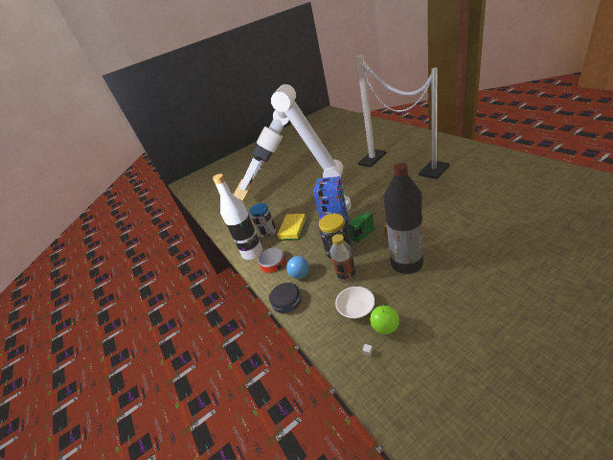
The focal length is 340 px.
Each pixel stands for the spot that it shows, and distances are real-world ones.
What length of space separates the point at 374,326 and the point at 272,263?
0.381 metres

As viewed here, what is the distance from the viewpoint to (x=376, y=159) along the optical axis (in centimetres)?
140.7

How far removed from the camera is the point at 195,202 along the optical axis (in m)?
1.509

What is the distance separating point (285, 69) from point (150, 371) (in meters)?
1.720

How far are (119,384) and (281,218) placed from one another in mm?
1232

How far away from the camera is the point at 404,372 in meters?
0.716

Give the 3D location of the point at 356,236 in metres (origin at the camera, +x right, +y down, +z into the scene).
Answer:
(0.156, 0.019, 1.042)

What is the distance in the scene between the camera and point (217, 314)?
186.8 centimetres

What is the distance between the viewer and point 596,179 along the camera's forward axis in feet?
3.374

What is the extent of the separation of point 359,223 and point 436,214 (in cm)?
26.1

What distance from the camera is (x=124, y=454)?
1.395 m

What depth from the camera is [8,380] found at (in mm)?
1853

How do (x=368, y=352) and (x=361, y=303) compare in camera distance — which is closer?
(x=368, y=352)

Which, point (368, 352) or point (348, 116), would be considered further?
point (348, 116)

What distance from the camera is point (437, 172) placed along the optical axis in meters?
1.230

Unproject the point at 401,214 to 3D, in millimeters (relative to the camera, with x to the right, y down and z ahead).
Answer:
(225, -37, 792)

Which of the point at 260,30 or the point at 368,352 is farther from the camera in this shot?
the point at 260,30
